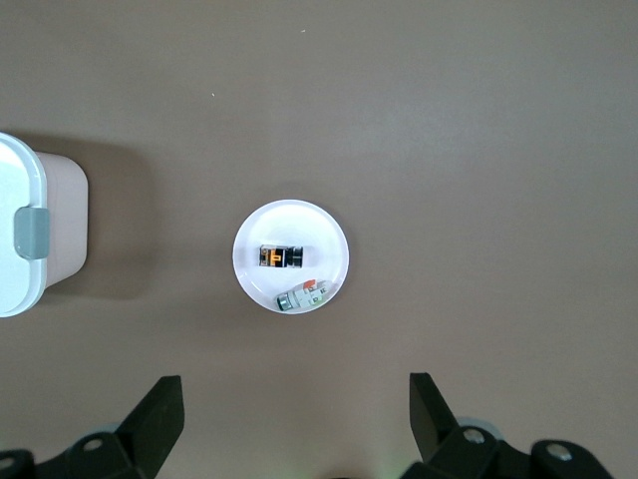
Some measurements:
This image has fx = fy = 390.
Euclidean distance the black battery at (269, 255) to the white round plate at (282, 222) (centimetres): 6.0
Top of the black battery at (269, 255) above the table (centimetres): 3.8
